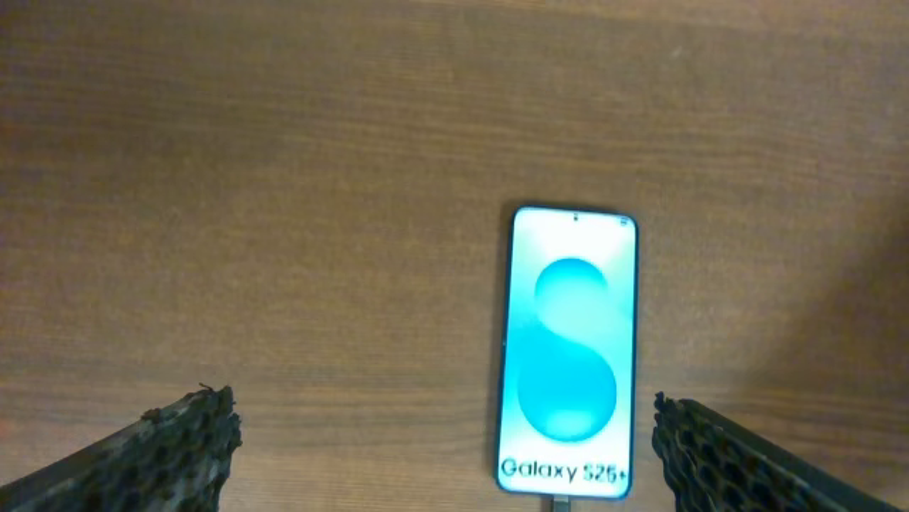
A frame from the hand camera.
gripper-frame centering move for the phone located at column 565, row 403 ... 6.2 cm to the right, 11.3 cm down.
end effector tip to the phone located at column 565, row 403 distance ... 17.9 cm.
